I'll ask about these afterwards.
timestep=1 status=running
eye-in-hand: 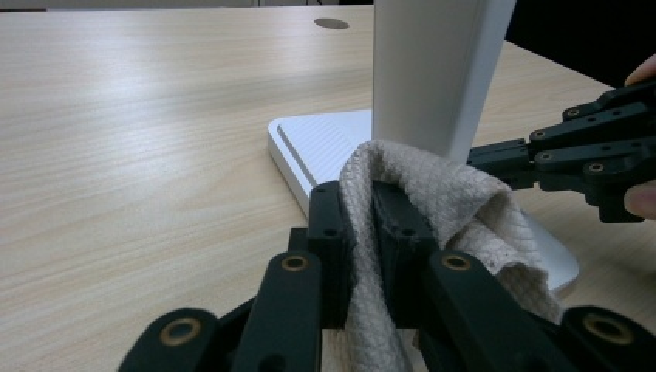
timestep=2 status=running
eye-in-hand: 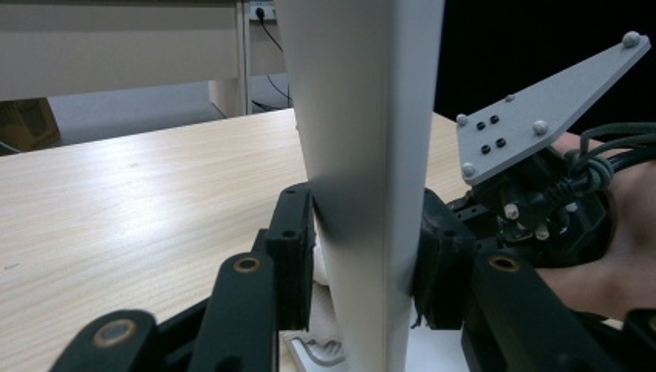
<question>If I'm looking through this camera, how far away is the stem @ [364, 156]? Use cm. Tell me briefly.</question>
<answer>Maybe 6.5 cm.</answer>
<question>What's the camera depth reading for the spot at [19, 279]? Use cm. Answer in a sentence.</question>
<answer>The camera is 26.0 cm from the spot at [19, 279].</answer>
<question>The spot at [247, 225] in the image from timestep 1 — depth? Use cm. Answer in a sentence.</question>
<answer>I'd say 18.4 cm.</answer>
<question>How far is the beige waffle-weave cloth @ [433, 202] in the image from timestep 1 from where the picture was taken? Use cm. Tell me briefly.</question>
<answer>Depth: 8.6 cm.</answer>
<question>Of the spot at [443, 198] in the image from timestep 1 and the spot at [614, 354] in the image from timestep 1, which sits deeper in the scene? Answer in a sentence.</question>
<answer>The spot at [443, 198] in the image from timestep 1 is more distant.</answer>
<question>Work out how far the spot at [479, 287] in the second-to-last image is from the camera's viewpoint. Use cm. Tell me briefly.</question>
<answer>Roughly 6.1 cm from the viewpoint.</answer>
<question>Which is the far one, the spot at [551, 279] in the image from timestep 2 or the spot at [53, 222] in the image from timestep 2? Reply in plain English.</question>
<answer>The spot at [53, 222] in the image from timestep 2, by depth.</answer>
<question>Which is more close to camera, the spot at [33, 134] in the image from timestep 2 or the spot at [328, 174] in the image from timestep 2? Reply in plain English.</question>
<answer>Looks like the spot at [328, 174] in the image from timestep 2.</answer>
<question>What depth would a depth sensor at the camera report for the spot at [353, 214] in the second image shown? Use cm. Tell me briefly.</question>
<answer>Somewhere near 7.9 cm.</answer>
